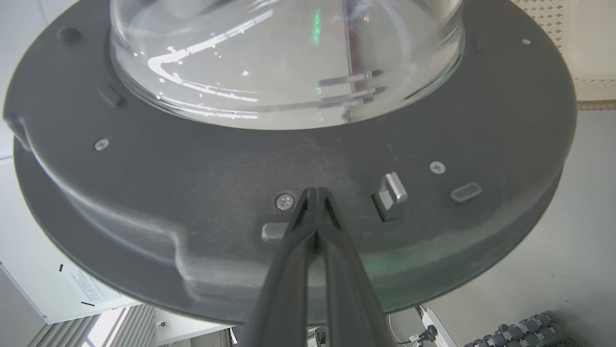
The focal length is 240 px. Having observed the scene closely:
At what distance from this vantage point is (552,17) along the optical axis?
0.288 metres

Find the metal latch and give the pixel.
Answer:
[390,195]
